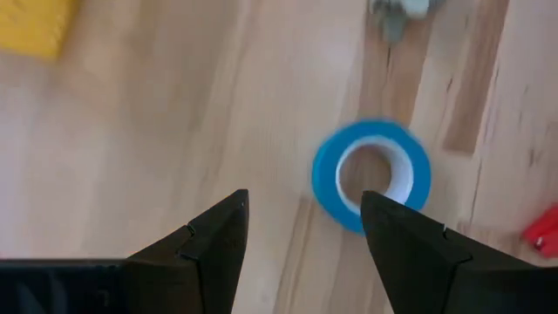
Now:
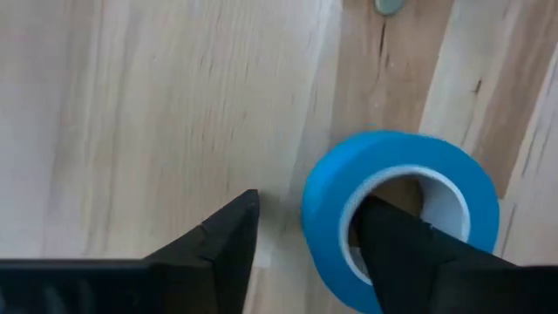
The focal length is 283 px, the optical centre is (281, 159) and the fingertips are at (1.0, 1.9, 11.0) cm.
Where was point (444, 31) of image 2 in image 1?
[426, 49]
